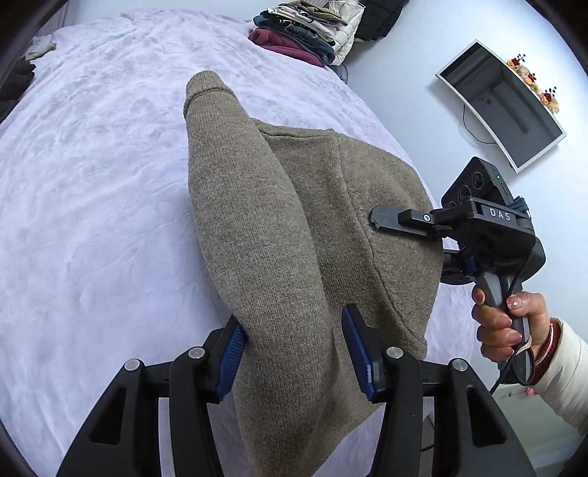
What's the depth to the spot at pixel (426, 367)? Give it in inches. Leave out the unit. 2.5
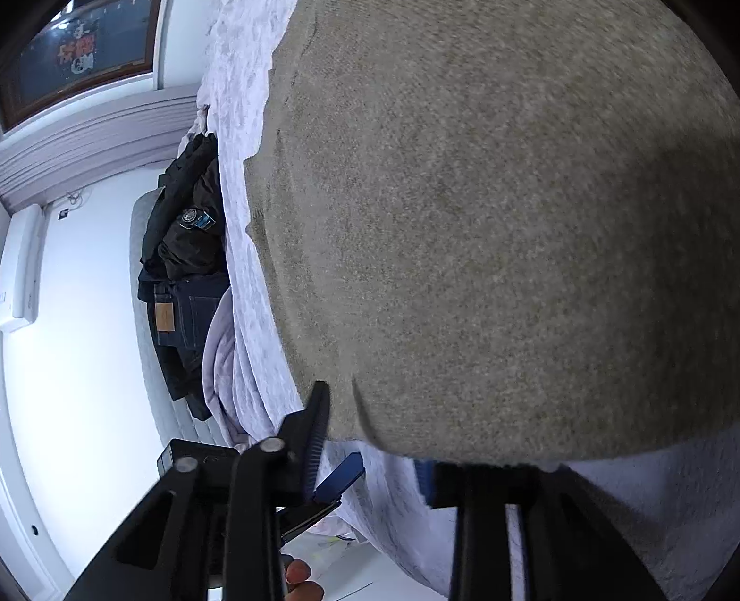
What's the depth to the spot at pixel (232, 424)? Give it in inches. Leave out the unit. 30.3
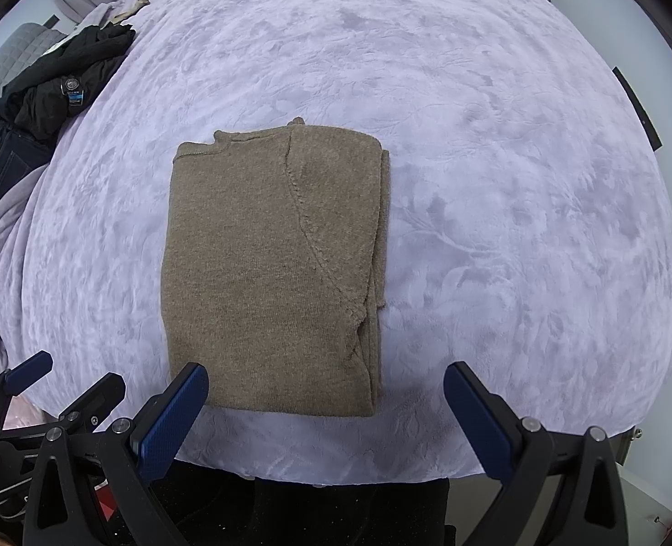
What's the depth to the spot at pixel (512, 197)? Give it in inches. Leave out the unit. 9.2
